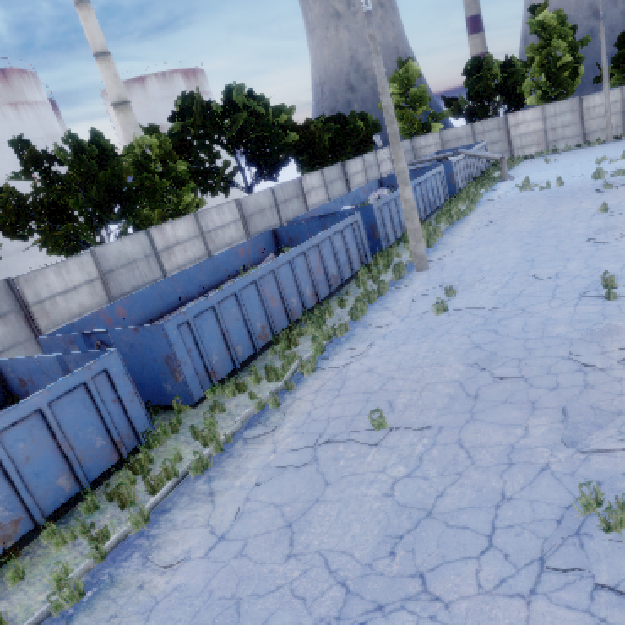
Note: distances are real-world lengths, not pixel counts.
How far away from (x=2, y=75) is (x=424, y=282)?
4743 cm

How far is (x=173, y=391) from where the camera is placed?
13.5m

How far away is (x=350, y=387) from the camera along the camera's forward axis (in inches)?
478

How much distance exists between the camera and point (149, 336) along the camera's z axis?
13087 mm

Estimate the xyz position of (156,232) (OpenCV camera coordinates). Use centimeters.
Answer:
(-600, -307, 2252)

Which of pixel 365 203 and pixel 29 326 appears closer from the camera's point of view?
pixel 29 326

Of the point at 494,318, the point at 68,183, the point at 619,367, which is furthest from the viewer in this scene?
the point at 68,183

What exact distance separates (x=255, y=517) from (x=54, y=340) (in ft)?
28.6

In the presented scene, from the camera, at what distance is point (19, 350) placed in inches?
686

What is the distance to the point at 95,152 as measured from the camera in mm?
23413

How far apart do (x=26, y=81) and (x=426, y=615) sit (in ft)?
191

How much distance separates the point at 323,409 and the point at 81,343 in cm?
670

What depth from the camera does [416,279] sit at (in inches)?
749

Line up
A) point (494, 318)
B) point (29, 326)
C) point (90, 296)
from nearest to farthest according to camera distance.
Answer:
point (494, 318)
point (29, 326)
point (90, 296)

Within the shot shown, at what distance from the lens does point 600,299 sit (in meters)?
12.7

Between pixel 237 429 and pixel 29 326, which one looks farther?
pixel 29 326

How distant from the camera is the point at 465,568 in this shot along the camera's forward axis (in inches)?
246

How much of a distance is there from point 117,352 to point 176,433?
2.27 metres

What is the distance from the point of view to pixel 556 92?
42.4 metres

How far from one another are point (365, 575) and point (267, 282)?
10.8m

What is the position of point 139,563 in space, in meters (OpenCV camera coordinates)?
(-2.61, 3.87, 8.40)

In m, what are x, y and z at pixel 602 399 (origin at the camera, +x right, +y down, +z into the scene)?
(5.01, 1.51, 8.72)
